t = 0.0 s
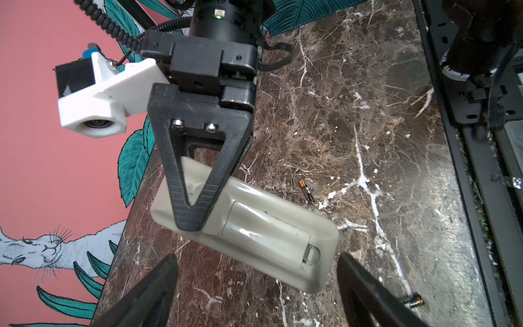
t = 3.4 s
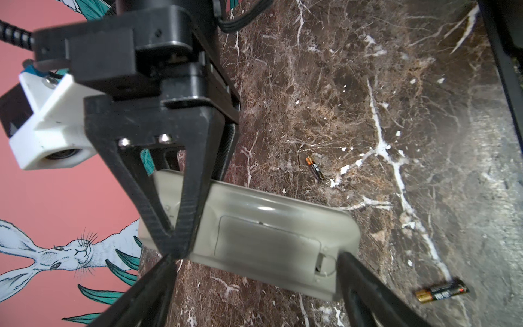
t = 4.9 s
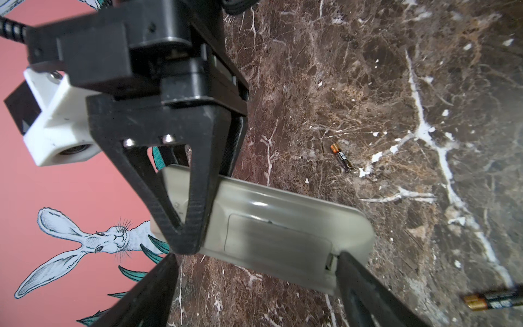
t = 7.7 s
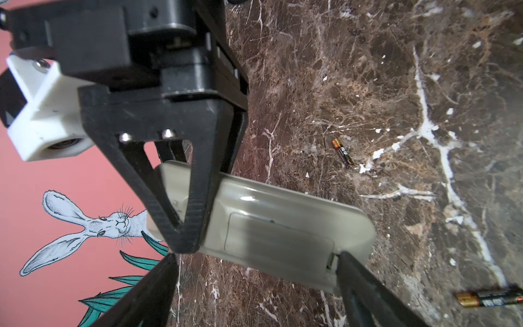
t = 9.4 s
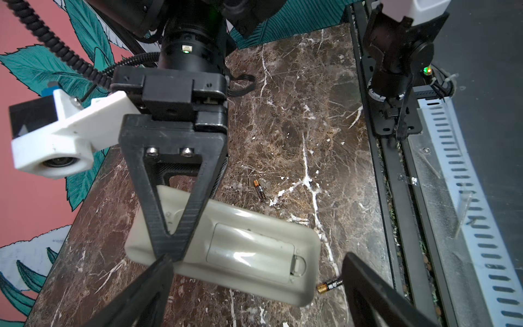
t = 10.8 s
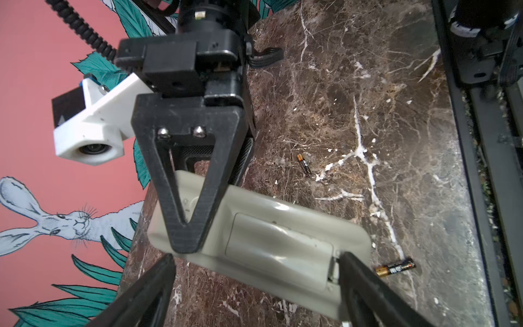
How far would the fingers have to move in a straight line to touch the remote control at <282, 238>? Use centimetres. 1.9
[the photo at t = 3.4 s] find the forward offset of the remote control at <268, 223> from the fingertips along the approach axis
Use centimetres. 1.3
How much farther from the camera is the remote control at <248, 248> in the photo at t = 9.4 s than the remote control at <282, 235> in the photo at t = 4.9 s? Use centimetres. 2.5
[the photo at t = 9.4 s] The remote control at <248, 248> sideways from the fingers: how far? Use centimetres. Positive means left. 0.4
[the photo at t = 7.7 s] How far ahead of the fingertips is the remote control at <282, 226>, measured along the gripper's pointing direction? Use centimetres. 0.9
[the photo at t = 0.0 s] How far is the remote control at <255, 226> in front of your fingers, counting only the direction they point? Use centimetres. 3.0
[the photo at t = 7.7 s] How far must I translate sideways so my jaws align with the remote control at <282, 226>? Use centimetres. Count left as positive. -1.5
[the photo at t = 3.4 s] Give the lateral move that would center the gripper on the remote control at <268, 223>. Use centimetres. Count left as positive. -0.8
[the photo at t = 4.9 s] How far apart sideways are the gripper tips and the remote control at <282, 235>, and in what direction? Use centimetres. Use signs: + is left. -1.5
